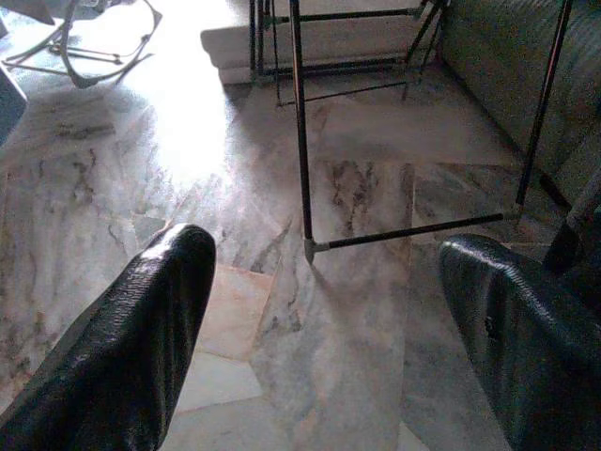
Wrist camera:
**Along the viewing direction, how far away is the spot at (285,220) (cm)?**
97.2 centimeters

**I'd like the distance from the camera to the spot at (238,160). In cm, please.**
110.7 centimeters

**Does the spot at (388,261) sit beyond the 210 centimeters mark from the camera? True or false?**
false

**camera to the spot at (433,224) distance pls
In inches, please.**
38.5 inches

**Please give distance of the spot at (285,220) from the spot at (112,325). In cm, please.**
91.2 centimeters

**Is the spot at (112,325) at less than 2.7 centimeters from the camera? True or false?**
false

